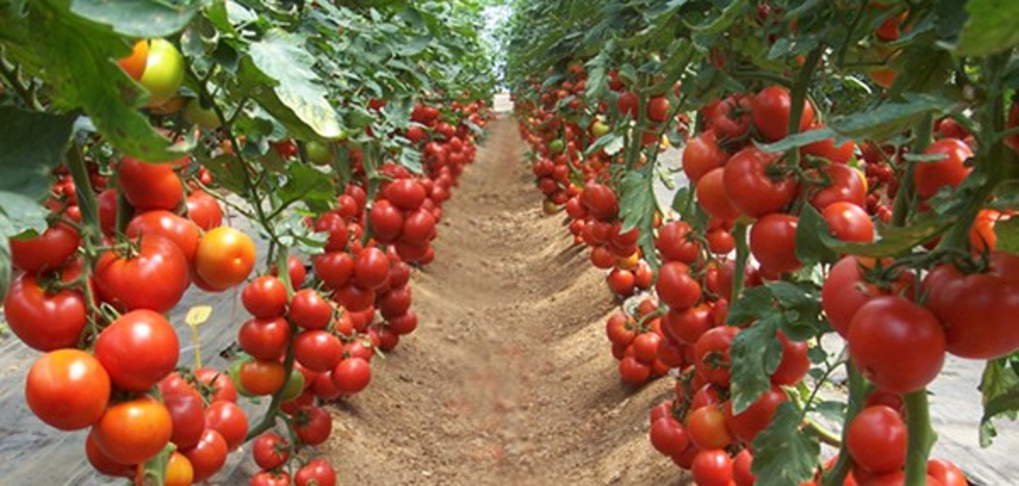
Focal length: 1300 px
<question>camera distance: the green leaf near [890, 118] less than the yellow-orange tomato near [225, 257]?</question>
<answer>Yes</answer>
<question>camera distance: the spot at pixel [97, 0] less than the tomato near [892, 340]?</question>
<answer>Yes</answer>
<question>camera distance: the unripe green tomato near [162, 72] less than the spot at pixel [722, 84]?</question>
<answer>Yes</answer>
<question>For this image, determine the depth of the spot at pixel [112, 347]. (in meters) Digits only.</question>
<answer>1.114</answer>
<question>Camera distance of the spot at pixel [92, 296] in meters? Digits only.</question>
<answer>1.158</answer>
